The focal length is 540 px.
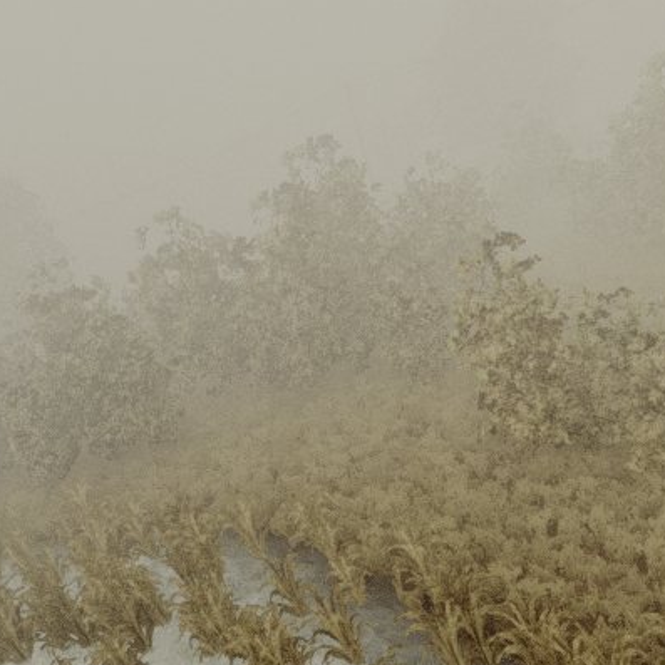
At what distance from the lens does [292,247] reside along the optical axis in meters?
16.9

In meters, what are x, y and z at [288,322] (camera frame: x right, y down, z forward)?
(-1.51, -0.27, 17.53)

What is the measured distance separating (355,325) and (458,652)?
12.8 m

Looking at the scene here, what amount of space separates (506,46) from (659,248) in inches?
1161

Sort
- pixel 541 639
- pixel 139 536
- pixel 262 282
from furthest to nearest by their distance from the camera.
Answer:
pixel 262 282 → pixel 139 536 → pixel 541 639

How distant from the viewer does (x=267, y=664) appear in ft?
24.6

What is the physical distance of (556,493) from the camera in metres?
10.3

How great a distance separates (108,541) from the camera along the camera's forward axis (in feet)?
38.6

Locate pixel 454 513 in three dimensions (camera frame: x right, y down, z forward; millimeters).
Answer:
(2287, 3492, 10262)

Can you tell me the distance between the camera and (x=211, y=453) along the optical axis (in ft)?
50.6

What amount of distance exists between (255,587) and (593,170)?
69.0 ft

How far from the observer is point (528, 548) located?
28.8 feet

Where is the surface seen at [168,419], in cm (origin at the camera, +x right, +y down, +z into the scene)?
(-557, 297, 1741)

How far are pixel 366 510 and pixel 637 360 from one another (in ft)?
18.9

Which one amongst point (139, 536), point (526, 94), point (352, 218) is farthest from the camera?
point (526, 94)

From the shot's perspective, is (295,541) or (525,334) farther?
(295,541)

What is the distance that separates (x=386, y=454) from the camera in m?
12.6

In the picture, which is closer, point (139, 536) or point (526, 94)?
point (139, 536)

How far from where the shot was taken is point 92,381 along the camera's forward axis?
16035 millimetres

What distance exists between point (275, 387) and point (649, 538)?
41.5 ft

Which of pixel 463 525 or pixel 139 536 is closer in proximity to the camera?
pixel 463 525

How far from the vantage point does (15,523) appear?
554 inches
